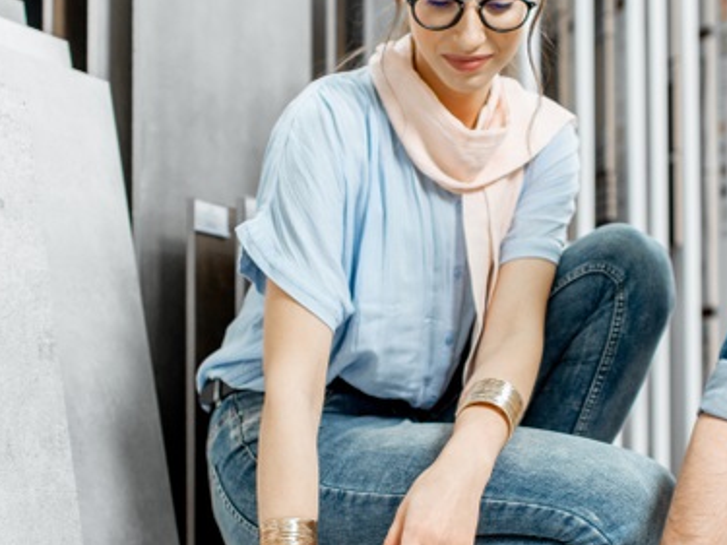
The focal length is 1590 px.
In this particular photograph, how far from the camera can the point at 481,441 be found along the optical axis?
1.55m

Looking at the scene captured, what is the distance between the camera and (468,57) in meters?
1.69

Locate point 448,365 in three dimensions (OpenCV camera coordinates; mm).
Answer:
(97, 106, 1810)

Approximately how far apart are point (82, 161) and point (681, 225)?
6.69 ft

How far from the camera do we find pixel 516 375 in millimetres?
1651

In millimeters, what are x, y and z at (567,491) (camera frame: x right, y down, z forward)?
(208, 223, 1608)

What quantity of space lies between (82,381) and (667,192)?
6.98 ft

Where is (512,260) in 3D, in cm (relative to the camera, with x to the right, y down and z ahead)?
(17, -1, 176)

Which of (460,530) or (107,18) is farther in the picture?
(107,18)

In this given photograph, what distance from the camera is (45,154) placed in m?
1.82

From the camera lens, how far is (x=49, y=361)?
159cm

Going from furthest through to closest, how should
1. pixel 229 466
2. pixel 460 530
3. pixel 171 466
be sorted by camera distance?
pixel 171 466 > pixel 229 466 > pixel 460 530

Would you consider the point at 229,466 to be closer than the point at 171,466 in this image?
Yes

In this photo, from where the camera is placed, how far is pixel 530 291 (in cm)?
173

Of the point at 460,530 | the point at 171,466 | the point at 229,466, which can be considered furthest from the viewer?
the point at 171,466

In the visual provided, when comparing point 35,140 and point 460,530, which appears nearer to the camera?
point 460,530

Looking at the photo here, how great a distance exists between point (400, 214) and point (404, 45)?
22 centimetres

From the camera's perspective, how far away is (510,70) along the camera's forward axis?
2.05 metres

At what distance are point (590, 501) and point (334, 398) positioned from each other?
1.13 feet

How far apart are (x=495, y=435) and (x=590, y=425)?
11.9 inches

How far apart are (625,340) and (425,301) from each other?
0.25 m

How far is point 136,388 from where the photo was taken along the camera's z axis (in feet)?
6.34

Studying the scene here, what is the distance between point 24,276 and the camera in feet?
5.24
